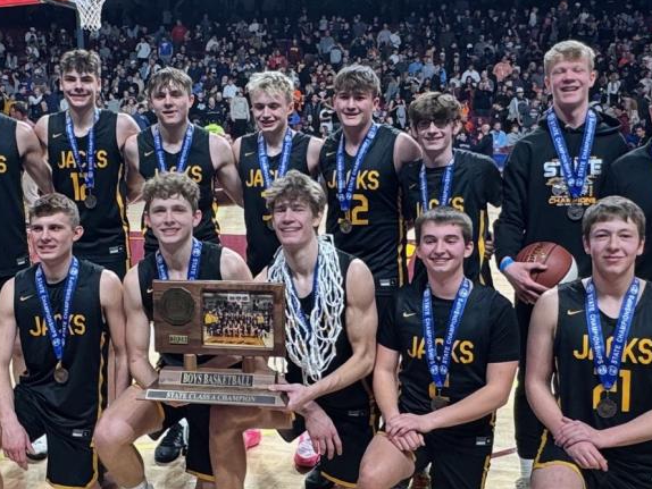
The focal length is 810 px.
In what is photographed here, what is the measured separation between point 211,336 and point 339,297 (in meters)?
0.55

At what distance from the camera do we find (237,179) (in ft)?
15.3

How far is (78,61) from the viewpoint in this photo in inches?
174

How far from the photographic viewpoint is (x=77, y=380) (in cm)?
353

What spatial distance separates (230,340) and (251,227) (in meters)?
1.32

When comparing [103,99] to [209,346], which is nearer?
[209,346]

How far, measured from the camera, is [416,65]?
19472mm

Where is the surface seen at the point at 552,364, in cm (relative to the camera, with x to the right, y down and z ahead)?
(86, 46, 317)

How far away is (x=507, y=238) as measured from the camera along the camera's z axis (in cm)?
367

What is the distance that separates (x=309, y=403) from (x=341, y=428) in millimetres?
234

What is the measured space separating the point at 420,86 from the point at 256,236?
49.4ft

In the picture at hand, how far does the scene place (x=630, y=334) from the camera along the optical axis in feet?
9.87

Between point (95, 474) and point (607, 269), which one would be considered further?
point (95, 474)

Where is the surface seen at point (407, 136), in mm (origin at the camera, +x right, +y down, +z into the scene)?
(394, -533, 4037)

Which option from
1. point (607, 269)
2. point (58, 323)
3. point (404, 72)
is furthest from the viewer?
point (404, 72)

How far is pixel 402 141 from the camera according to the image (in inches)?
160

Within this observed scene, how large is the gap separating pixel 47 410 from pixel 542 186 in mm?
2394

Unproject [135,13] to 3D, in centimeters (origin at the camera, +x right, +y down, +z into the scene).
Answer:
(-577, -700, 2421)

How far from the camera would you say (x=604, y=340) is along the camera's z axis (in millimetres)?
3040

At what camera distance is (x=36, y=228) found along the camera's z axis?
336 centimetres

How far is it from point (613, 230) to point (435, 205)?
103 centimetres

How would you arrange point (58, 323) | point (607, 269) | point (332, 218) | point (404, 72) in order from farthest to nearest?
1. point (404, 72)
2. point (332, 218)
3. point (58, 323)
4. point (607, 269)

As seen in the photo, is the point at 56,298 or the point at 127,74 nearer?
the point at 56,298
